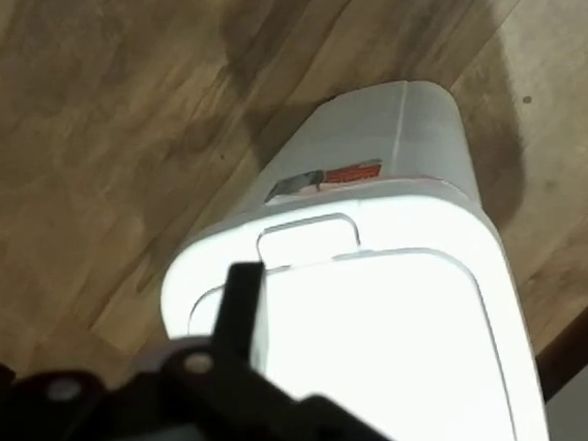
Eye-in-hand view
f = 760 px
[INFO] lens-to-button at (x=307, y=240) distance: 634 mm
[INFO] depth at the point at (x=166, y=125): 1245 mm
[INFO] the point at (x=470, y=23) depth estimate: 1095 mm
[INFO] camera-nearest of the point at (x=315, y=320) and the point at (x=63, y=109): the point at (x=315, y=320)
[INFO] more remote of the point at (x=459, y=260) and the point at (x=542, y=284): the point at (x=542, y=284)
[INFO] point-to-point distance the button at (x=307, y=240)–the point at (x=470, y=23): 605 mm
